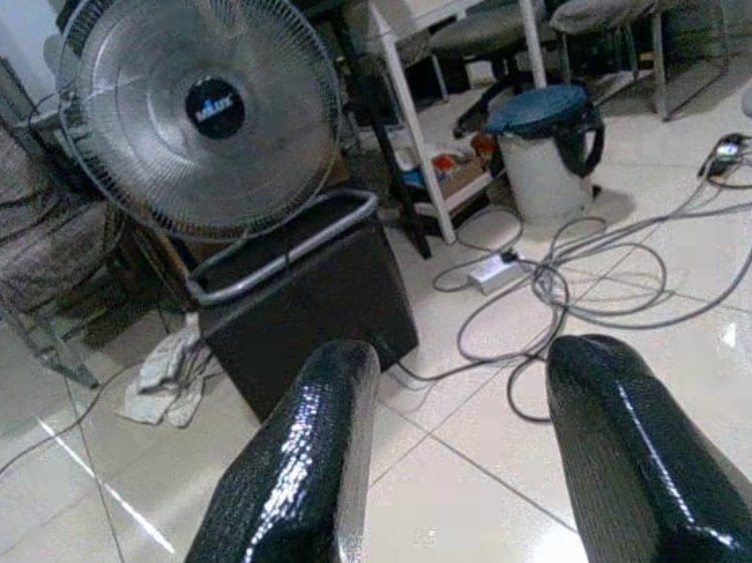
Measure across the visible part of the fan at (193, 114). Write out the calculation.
Actual span ≈ 44.8 cm
Opposite edges: (60, 114), (339, 114)
Apparent span = 339 - 60 = 279 px
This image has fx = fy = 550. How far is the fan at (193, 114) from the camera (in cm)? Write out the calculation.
Distance = focal length · actual span / apparent span = 550 · 44.8 / 279 = 88.3 cm
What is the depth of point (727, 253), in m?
1.102
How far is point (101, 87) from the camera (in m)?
0.842
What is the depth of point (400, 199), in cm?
146.1
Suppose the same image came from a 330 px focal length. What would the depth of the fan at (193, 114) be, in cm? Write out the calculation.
Distance = focal length · actual span / apparent span = 330 · 44.8 / 279 = 53.0 cm
